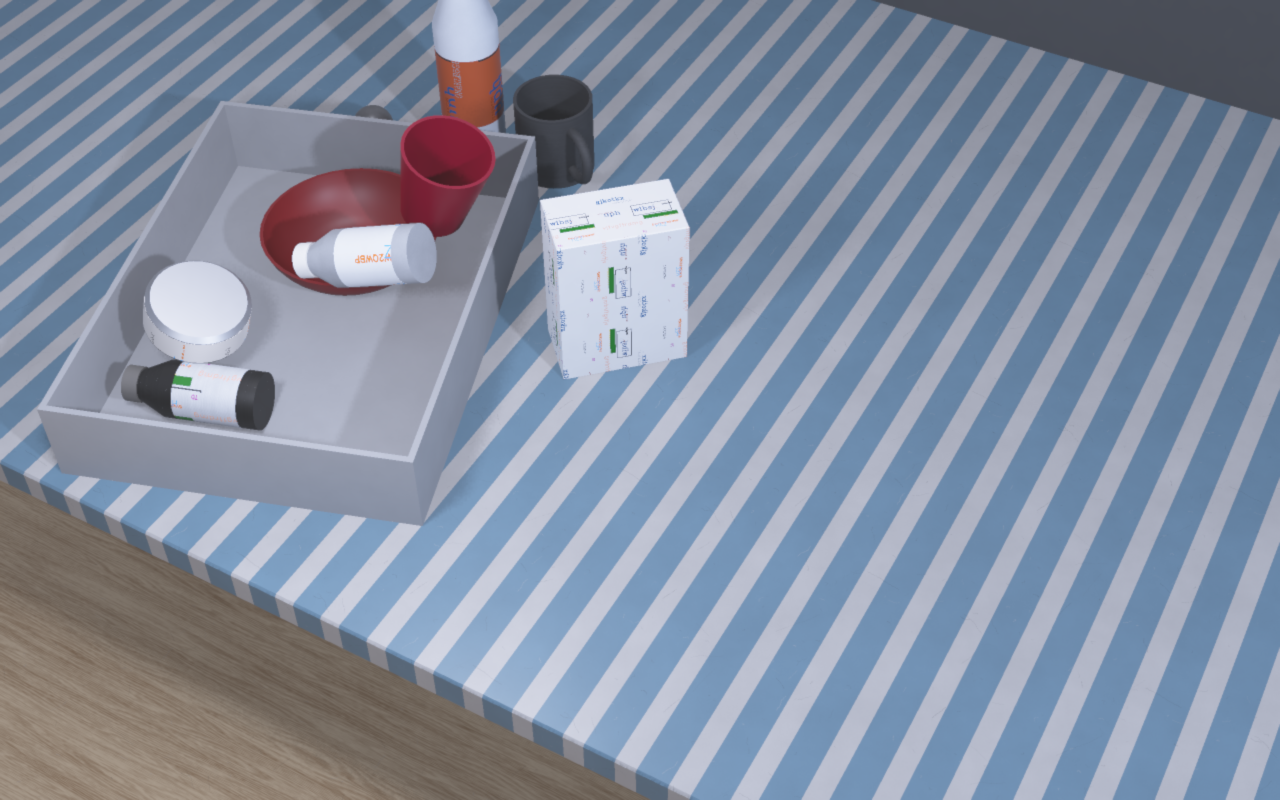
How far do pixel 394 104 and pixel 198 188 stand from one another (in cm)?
24.3

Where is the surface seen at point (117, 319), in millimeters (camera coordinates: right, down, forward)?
(-435, -67, 1398)

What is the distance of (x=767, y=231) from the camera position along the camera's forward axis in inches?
60.88

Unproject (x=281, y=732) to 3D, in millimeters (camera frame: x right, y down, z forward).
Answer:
(-444, 412, 2081)

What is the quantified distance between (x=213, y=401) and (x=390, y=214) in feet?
0.928

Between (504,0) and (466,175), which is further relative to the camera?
(504,0)

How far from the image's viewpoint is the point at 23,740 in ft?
6.808

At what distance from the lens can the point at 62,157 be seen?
1626mm

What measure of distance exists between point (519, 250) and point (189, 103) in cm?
41.2

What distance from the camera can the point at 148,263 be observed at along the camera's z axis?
144.3 centimetres

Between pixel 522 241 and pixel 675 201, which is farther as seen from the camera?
pixel 522 241

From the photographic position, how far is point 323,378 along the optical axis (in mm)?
1415

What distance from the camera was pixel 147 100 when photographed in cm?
168.8

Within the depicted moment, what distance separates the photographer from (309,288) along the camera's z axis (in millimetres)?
1449

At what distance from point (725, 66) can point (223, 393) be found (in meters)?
0.660

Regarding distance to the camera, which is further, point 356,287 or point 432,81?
point 432,81

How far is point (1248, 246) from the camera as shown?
5.016 feet
